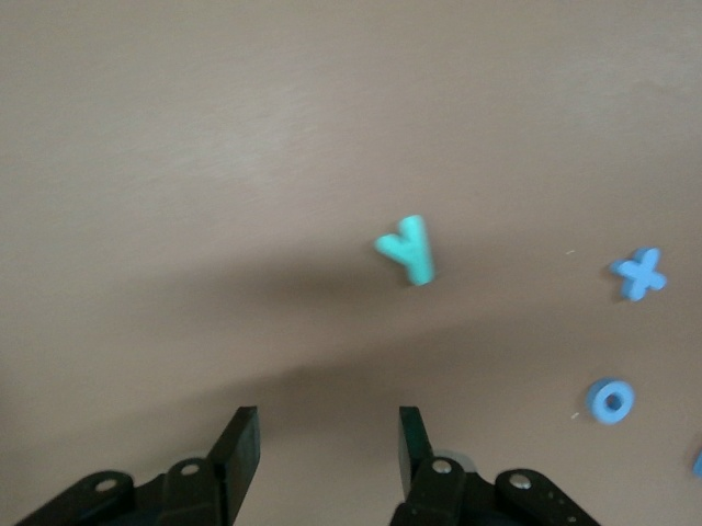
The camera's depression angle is 79 degrees.
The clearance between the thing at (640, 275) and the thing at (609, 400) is 47 mm.
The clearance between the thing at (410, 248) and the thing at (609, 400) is 121 mm.
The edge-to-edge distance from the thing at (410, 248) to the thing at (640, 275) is 105 mm.
